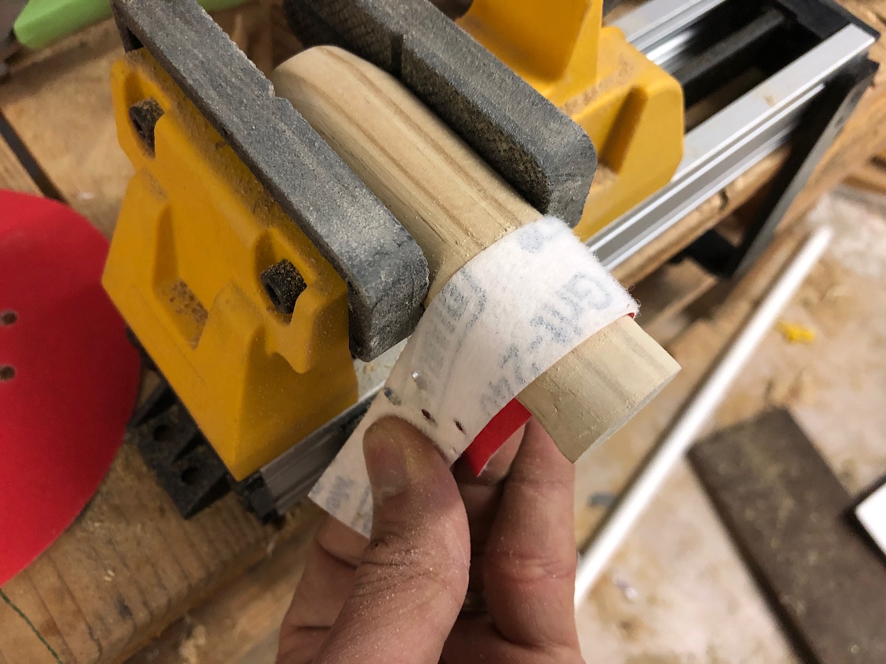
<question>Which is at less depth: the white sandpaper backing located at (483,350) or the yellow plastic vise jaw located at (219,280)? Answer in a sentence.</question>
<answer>The closer one is the white sandpaper backing.</answer>
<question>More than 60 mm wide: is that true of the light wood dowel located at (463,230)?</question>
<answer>no</answer>
